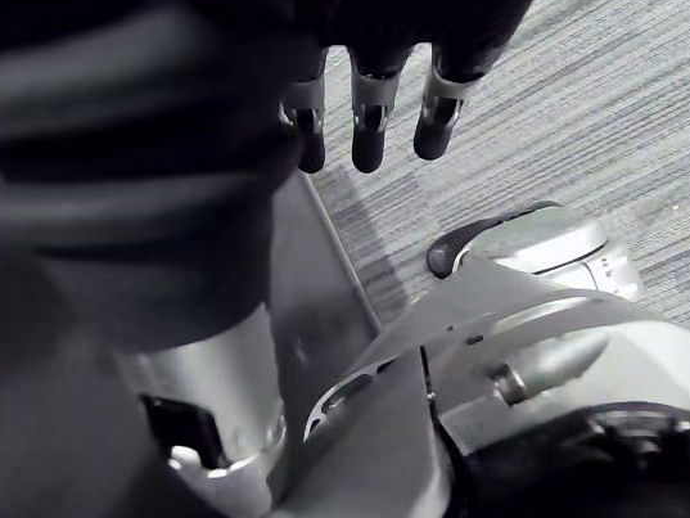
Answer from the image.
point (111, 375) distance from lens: 9.8 cm
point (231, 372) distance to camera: 6.2 cm
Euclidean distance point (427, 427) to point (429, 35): 8.2 cm
